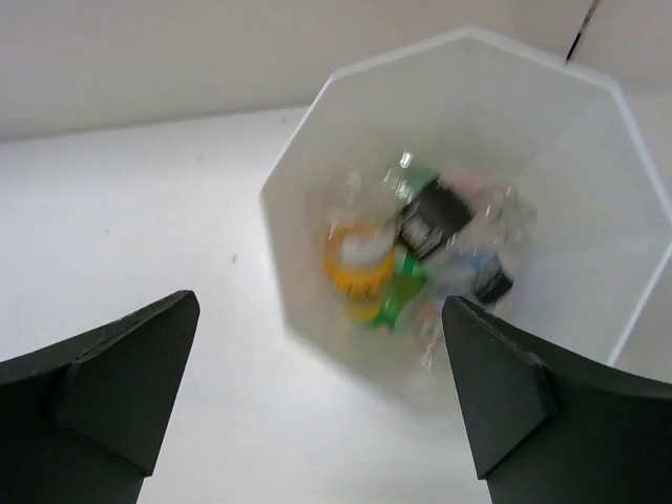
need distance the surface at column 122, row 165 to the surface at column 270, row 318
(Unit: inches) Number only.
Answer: 13.2
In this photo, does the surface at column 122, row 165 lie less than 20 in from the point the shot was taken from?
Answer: No
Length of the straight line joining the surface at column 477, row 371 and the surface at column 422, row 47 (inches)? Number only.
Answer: 8.1
